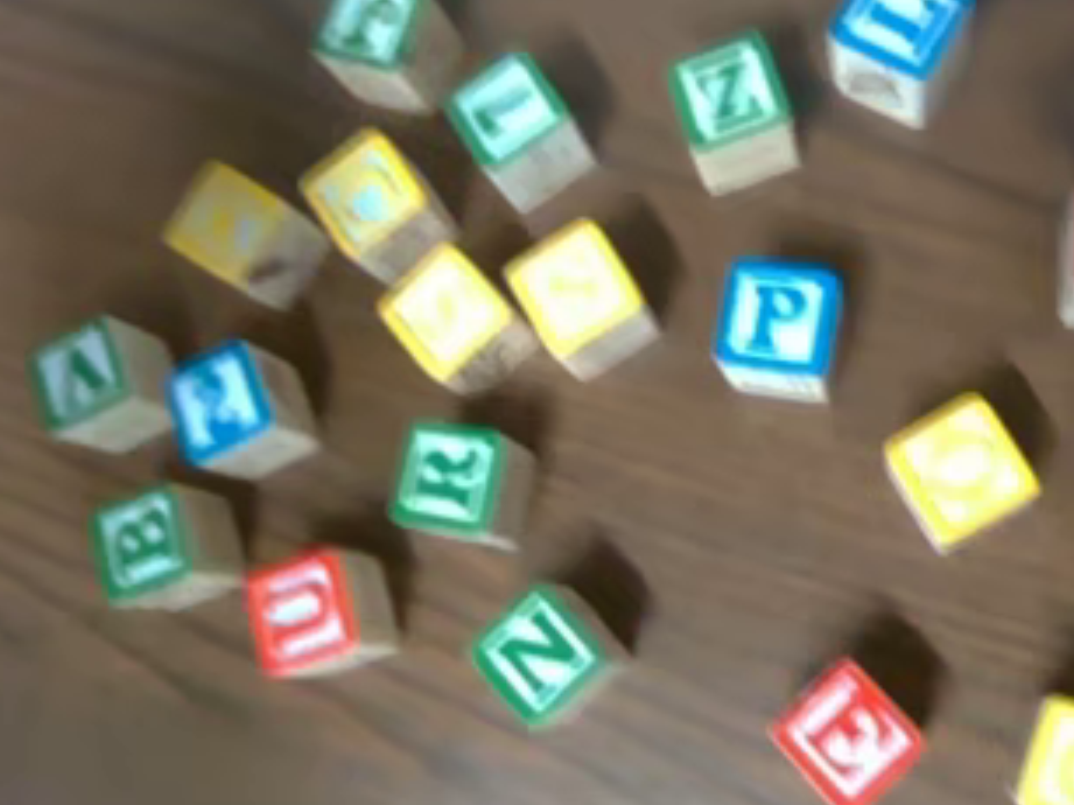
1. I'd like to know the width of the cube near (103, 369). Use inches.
The cube near (103, 369) is roughly 1.5 in across.
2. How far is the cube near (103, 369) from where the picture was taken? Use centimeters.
From the lens, the cube near (103, 369) is about 34.9 cm away.
